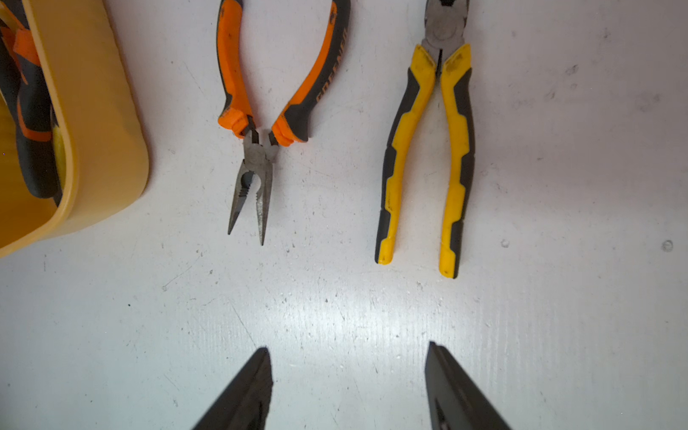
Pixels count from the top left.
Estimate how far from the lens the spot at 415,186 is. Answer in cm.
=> Approx. 19 centimetres.
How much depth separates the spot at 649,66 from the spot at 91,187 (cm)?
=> Approx. 7 centimetres.
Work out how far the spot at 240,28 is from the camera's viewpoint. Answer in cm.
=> Approx. 21 centimetres.
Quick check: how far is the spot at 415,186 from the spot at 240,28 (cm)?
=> Approx. 17 centimetres.
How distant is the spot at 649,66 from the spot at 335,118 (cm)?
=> Approx. 18 centimetres.
